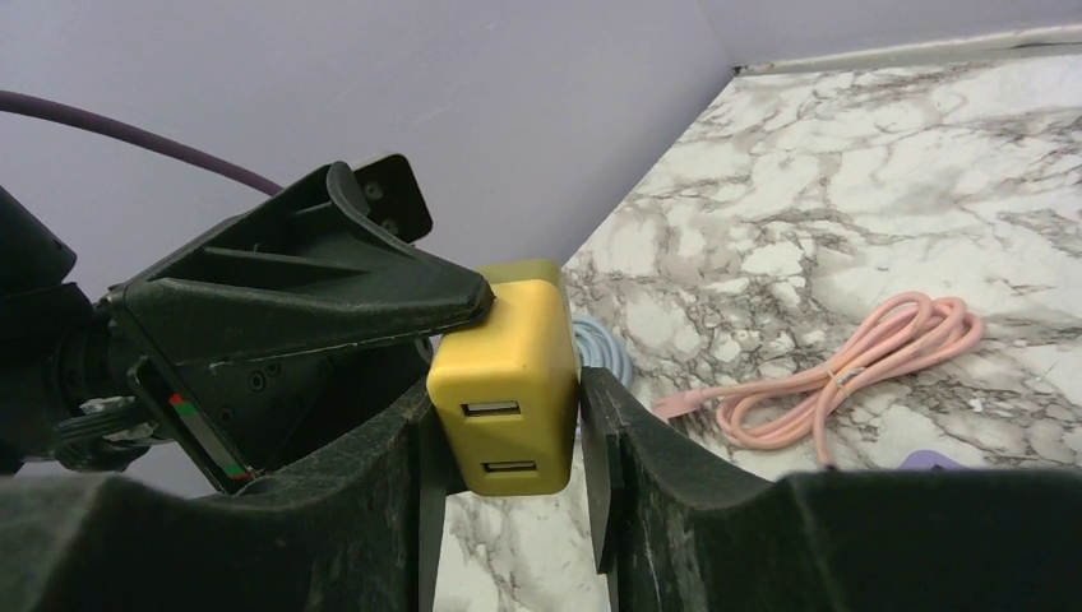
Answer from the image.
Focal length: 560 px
Please tell me how long the plug at [504, 384] is. Use millimetres. roughly 55 mm
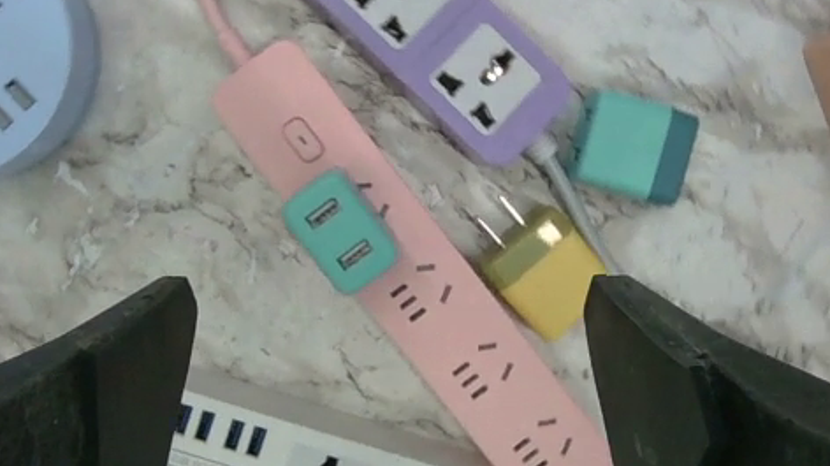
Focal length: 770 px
Please tell me how long the small teal square plug at [338, 231] is. Use millimetres. roughly 39 mm
